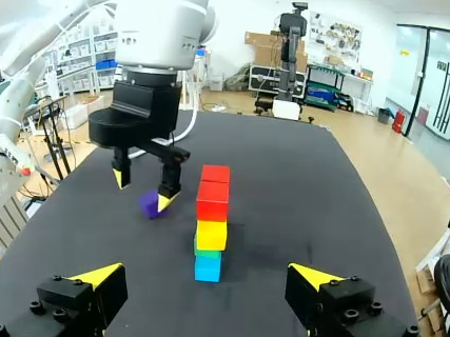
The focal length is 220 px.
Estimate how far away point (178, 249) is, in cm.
30.4
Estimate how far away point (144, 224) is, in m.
0.34
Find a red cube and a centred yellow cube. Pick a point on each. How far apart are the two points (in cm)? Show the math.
Red cube: at (213, 194), depth ≈ 22.1 cm
Centred yellow cube: at (211, 233), depth ≈ 22.7 cm
Offset across the image ≈ 4.0 cm
Depth offset = 22.7 - 22.1 = 0.6 cm
Distance = sqrt(offset across the image^2 + depth offset^2) = sqrt(4.0^2 + 0.6^2) = 4.0 cm
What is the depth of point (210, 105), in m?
3.04
